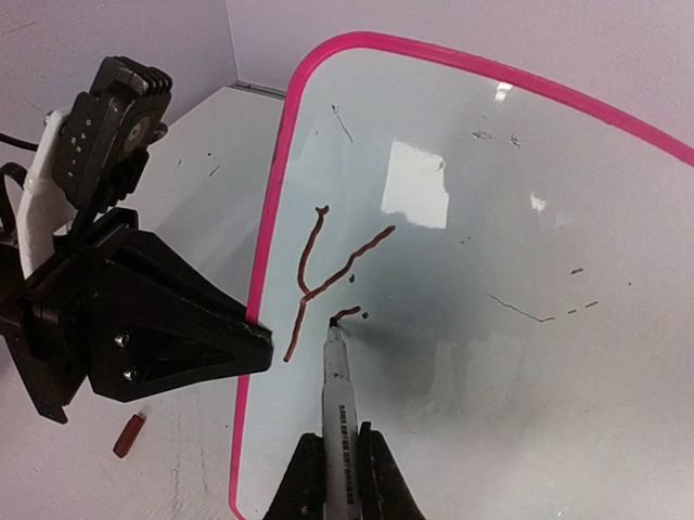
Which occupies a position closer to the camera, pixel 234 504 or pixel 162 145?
pixel 234 504

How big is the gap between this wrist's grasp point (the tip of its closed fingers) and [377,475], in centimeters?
2.7

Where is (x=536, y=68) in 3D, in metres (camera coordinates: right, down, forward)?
(0.239, -0.233, 0.370)

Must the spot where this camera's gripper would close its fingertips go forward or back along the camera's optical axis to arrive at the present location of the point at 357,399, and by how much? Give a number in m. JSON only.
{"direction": "forward", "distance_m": 0.061}

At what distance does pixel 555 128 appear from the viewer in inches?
3.96

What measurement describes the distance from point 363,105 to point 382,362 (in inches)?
3.85

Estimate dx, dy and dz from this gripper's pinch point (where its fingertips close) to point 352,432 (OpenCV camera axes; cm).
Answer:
(0.1, -0.4, 0.2)

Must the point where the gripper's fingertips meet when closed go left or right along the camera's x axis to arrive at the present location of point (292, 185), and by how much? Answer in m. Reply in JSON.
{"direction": "left", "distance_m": 0.020}

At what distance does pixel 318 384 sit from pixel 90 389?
0.285 m

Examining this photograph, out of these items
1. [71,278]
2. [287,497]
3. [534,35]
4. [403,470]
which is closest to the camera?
[287,497]

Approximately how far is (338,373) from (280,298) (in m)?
0.048

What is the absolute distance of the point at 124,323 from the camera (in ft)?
0.437

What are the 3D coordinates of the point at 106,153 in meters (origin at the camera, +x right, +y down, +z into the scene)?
(-0.079, -0.036, 0.106)

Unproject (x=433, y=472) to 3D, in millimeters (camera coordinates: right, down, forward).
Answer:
(44, 100, 152)

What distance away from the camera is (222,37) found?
0.571 m

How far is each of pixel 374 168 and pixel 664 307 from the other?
0.393 feet

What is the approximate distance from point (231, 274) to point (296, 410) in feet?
0.774

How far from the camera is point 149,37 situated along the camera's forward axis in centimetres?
44.1

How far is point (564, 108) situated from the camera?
3.84 inches

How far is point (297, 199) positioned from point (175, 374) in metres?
0.096

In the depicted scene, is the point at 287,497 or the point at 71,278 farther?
the point at 71,278

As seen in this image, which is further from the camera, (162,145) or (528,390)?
(162,145)

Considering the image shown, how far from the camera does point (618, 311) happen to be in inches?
4.21

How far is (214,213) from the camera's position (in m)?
0.429

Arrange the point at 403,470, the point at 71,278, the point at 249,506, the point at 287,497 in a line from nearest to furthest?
the point at 287,497
the point at 71,278
the point at 403,470
the point at 249,506

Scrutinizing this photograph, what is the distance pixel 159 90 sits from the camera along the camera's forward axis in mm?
114

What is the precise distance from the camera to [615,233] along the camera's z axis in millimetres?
102
